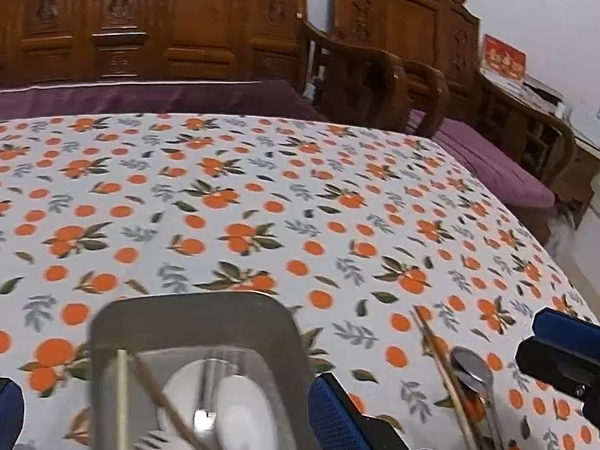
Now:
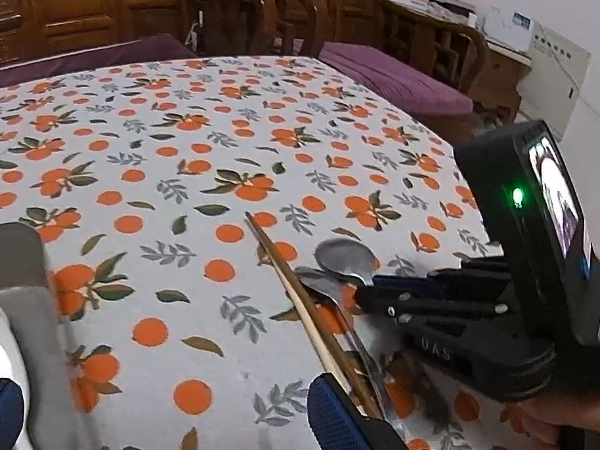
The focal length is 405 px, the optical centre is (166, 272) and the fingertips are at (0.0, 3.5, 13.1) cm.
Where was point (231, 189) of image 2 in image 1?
[396, 279]
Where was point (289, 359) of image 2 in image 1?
[447, 439]
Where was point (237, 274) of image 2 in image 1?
[409, 362]
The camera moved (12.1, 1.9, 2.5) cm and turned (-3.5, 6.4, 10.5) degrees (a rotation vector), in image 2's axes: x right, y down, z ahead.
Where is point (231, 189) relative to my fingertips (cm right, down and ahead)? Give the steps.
In image 1: (396, 279)
Lens distortion: too large to triangulate
Estimated depth ≈ 34.2 cm
Right of the camera ≈ 5.6 cm
Down from the camera ≈ -7.2 cm
From the fingertips = (right, down, depth) − fingertips = (5.6, -7.2, 34.2) − (0.0, 3.5, 13.1) = (5.6, -10.7, 21.1) cm
If I closed now, would that point be between the fingertips? no
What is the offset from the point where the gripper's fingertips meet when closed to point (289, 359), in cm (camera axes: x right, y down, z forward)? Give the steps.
In image 1: (447, 439)
Lens distortion: too large to triangulate
Estimated depth ≈ 22.4 cm
Right of the camera ≈ 7.2 cm
Down from the camera ≈ 5.0 cm
From the fingertips = (right, down, depth) − fingertips = (7.2, 5.0, 22.4) − (0.0, 3.5, 13.1) = (7.2, 1.5, 9.3) cm
If I closed now, would that point be between the fingertips? no
